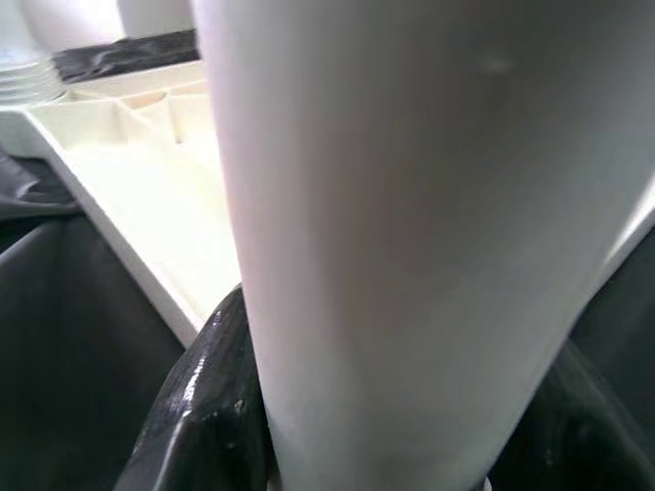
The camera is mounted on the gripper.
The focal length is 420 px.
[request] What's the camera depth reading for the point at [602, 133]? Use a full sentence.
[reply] From the lens, the point at [602, 133] is about 4.2 cm away.
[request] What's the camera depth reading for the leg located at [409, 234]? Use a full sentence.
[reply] From the lens, the leg located at [409, 234] is about 4.8 cm away.
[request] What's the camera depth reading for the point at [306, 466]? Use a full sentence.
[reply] From the lens, the point at [306, 466] is about 6.0 cm away.
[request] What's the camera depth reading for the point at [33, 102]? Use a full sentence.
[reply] From the lens, the point at [33, 102] is about 22.4 cm away.
